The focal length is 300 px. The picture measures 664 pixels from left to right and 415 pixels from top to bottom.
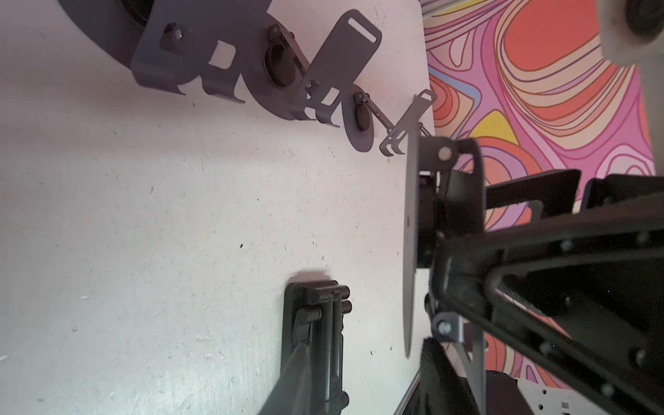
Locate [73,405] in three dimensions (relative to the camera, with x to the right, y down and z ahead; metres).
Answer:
(-0.111, 0.079, 0.144)

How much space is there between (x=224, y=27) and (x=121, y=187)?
9.5 cm

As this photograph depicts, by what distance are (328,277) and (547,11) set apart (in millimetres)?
754

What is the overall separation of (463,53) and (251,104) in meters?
0.70

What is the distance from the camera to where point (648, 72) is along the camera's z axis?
0.350 ft

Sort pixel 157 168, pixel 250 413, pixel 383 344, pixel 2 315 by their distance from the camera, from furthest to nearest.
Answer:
pixel 383 344 > pixel 250 413 > pixel 157 168 > pixel 2 315

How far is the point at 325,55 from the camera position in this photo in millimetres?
212

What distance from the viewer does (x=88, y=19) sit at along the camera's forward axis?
0.510 feet

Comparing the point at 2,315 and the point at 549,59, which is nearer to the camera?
the point at 2,315

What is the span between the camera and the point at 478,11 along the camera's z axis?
70.2 centimetres

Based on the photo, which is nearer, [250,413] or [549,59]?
[250,413]

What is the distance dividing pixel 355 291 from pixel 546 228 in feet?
0.94

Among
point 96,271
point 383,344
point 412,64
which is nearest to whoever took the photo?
point 96,271

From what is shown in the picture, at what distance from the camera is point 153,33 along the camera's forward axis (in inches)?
5.59

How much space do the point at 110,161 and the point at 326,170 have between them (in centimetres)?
19.1

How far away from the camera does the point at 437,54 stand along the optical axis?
0.76 m

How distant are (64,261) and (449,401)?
163mm

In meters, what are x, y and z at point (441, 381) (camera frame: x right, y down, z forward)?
(0.028, 0.041, 0.077)

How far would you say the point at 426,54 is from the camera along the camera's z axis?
0.78 meters

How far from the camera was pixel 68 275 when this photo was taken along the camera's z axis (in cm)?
14.5

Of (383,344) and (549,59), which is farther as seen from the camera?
(549,59)

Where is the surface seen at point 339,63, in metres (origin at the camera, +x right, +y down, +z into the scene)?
(0.007, -0.104, 0.228)

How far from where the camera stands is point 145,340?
169mm
